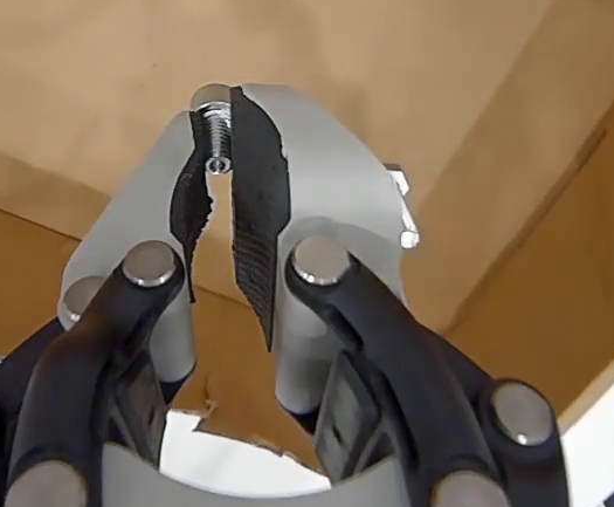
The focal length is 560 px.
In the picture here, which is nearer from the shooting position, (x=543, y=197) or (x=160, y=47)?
(x=160, y=47)

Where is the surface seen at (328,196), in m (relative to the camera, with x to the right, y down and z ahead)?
(0.002, -0.010, 0.099)

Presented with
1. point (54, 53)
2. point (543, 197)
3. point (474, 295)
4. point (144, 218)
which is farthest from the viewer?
point (474, 295)

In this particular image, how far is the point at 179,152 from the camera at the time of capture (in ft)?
0.366

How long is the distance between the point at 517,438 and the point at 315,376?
32 millimetres

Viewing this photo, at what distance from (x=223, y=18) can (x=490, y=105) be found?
98mm

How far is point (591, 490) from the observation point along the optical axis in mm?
324

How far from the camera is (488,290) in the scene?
23.4 centimetres

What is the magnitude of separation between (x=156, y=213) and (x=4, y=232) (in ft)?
0.456

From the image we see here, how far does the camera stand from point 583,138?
0.203 meters

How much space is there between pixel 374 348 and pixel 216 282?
0.530 ft

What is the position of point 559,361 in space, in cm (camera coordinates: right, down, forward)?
(7.8, 3.4, 19.3)

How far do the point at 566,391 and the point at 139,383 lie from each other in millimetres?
146

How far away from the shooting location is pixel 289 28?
178 mm

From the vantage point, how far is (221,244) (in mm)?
225

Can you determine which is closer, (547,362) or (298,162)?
(298,162)

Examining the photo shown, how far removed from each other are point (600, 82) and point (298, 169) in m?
0.144

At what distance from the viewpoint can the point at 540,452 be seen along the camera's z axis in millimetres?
76

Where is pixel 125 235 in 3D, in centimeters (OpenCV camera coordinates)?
(-3.2, -0.2, 9.5)

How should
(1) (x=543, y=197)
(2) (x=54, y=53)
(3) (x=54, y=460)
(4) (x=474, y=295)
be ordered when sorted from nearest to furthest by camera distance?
(3) (x=54, y=460) < (2) (x=54, y=53) < (1) (x=543, y=197) < (4) (x=474, y=295)

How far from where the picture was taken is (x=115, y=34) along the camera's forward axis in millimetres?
177

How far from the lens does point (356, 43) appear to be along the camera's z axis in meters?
0.182

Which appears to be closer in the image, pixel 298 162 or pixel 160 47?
pixel 298 162
